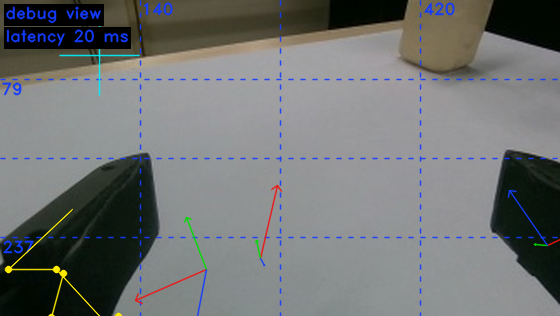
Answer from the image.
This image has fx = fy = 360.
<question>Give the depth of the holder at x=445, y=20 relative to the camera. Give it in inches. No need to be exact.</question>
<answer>16 inches</answer>
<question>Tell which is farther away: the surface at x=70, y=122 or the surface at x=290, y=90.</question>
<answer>the surface at x=290, y=90</answer>
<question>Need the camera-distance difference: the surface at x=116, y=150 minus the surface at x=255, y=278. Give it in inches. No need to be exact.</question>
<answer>4 inches</answer>
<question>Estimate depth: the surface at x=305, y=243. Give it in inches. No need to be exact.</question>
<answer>8 inches</answer>
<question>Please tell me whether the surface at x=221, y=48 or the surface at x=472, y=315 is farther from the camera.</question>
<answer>the surface at x=221, y=48</answer>
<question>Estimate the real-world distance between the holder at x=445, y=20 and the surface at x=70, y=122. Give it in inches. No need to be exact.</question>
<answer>16 inches</answer>
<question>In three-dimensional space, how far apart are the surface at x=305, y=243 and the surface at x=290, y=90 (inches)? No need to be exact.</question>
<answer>8 inches</answer>
